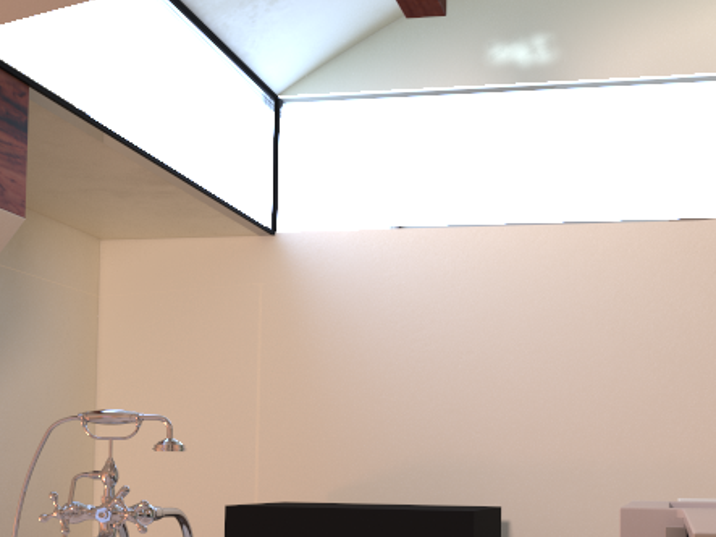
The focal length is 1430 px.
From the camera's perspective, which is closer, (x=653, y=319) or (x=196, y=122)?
(x=196, y=122)

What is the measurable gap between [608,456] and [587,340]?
0.48 metres

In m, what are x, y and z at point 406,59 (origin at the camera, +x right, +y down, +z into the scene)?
(0.20, -0.88, 6.24)

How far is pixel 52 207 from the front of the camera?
563cm

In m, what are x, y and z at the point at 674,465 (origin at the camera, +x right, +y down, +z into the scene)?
(1.26, 0.78, 5.71)

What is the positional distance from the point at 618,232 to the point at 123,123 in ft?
7.30

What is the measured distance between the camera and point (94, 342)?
20.6 feet

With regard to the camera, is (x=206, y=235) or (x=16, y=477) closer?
(x=16, y=477)

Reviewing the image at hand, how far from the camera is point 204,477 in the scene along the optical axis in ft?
20.0

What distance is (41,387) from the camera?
18.7 feet

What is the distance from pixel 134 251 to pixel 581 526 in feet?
7.45

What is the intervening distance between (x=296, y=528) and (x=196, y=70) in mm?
1751

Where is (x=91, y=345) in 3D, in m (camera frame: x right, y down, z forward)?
(-1.17, 0.34, 6.23)

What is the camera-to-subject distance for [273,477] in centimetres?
604

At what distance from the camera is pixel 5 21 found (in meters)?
2.89

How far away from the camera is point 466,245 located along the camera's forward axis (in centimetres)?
603

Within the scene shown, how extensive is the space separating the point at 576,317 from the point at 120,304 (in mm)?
1984

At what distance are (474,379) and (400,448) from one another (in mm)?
423

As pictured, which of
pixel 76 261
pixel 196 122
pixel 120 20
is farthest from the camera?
pixel 76 261

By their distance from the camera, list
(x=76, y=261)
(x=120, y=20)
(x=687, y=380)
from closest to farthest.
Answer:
(x=120, y=20) < (x=687, y=380) < (x=76, y=261)

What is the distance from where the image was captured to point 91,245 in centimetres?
627

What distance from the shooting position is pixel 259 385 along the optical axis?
6117 mm
